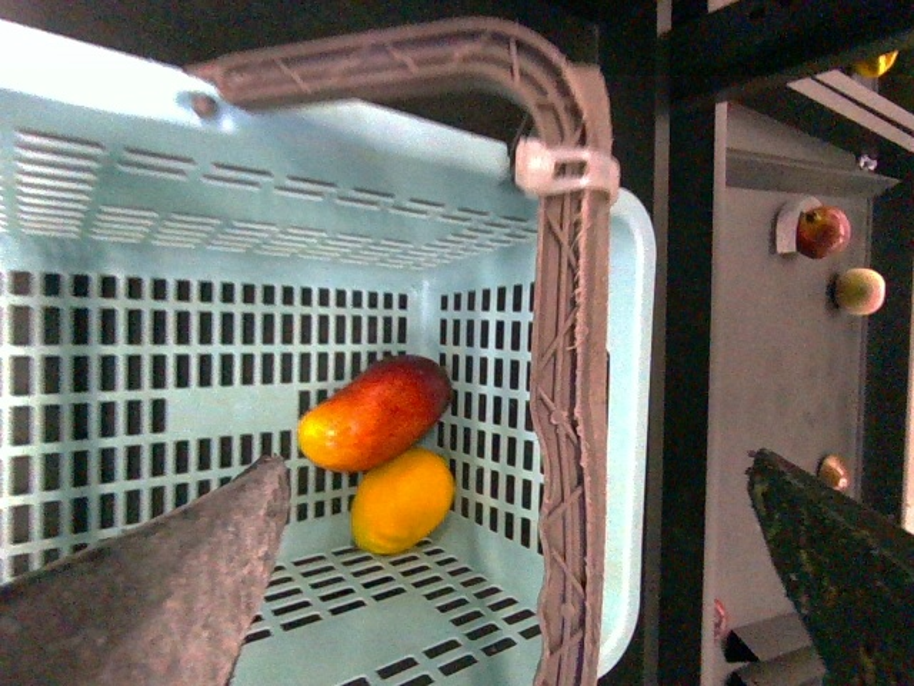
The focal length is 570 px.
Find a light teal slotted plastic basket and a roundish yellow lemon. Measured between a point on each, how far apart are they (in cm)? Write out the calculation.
Light teal slotted plastic basket: pixel (210, 272), depth ≈ 36.4 cm
Roundish yellow lemon: pixel (404, 496), depth ≈ 40.2 cm
Offset in the image plane ≈ 19.5 cm
Depth offset = 40.2 - 36.4 = 3.8 cm
Total distance = √(offset in the image plane² + depth offset²) = √(19.5² + 3.8²) = 19.9 cm
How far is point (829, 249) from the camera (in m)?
0.871
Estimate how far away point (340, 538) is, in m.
0.421
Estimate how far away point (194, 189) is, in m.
0.235
